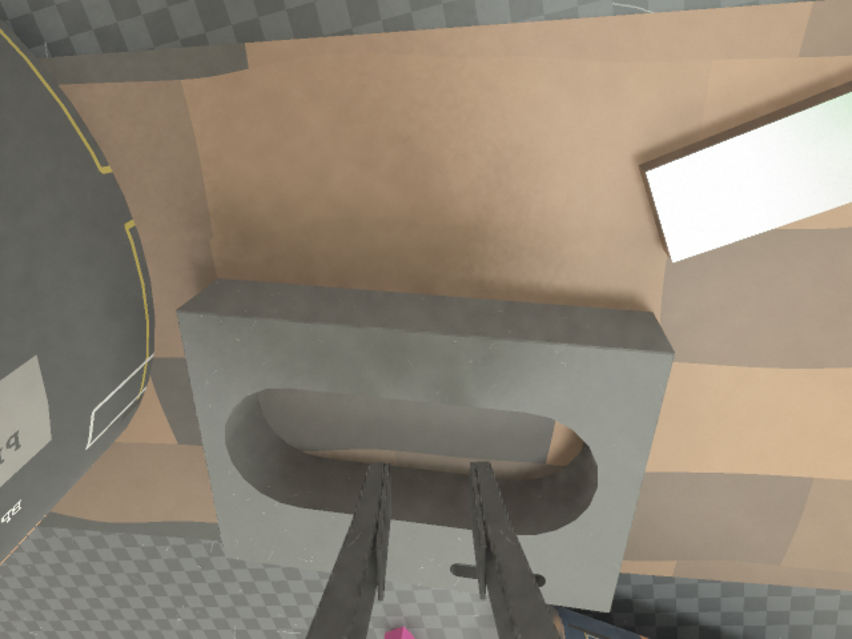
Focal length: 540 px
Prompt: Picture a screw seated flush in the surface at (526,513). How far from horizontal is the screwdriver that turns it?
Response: 0°

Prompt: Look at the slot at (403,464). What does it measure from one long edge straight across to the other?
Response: 2 inches

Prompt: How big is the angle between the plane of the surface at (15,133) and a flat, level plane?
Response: 87°

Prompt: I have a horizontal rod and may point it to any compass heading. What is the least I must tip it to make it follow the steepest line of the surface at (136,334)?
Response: 87°

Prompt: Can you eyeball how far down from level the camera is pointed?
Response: 63°

